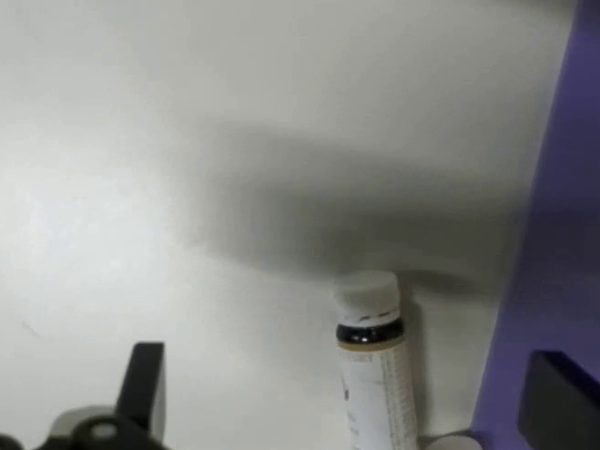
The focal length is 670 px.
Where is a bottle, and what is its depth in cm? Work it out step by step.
Position in the image: (371, 329)
Endpoints: (342, 387), (412, 379)
Size in the image = √((412 - 342)² + (387 - 379)²) = 70 px
Physical size ≈ 2.4 cm
Depth = focal length · physical size / size in the image = 670 · 2.4 / 70 = 23.0 cm
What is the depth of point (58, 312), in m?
0.26
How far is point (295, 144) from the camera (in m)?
0.23
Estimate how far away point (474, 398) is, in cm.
25.1
